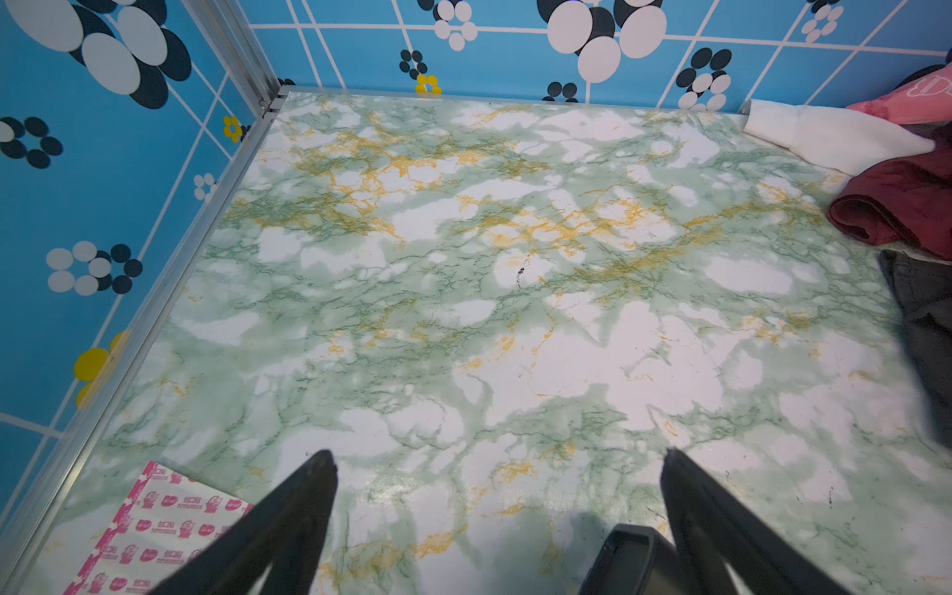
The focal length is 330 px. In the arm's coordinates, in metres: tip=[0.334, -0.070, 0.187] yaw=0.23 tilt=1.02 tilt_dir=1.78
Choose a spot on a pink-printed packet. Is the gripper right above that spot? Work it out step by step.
Pink-printed packet: pixel (173, 515)
Where the gripper would land: (481, 487)
Error right in the picture ≈ -0.213 m
Error up in the picture ≈ -0.014 m
Picture right, in the arm's axes = (cos(yaw), sin(yaw)) = (cos(0.23), sin(0.23)) = (0.974, 0.228)
Picture up, in the arm's axes = (-sin(yaw), cos(yaw)) = (-0.228, 0.974)
Move = error right * picture right + error up * picture up = -0.213 * (0.974, 0.228) + (-0.014) * (-0.228, 0.974) = (-0.204, -0.062) m
Goal = tip + move = (0.334, -0.070) + (-0.204, -0.062) = (0.130, -0.132) m
Distance to move = sqrt((-0.204)^2 + (-0.062)^2) = 0.213 m
Lined up (within 0.02 m)? 0.213 >= 0.02, so no
